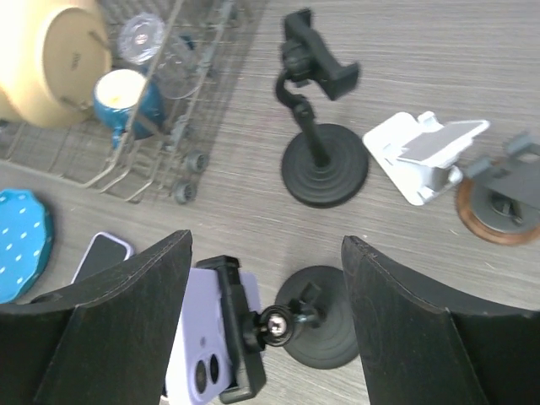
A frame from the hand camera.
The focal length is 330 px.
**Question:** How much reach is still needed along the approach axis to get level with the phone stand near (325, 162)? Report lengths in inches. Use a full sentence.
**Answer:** Looking down the gripper's axis, the fingertips are behind the phone stand near (325, 162) by 8.3 in.

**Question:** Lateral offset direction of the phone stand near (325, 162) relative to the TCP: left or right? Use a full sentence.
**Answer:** The side of the gripper that the phone stand near (325, 162) is on is the right.

